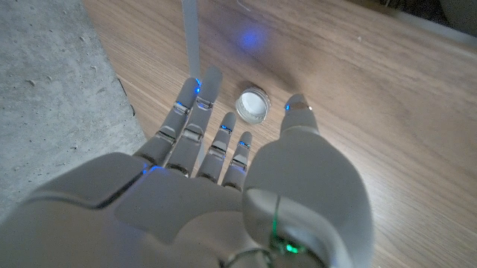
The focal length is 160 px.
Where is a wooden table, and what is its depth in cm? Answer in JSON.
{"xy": [387, 112], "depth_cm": 12.6}
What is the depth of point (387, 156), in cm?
14.7
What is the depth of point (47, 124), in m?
0.294
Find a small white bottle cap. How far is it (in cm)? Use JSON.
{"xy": [253, 106], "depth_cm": 18.8}
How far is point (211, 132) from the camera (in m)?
0.286
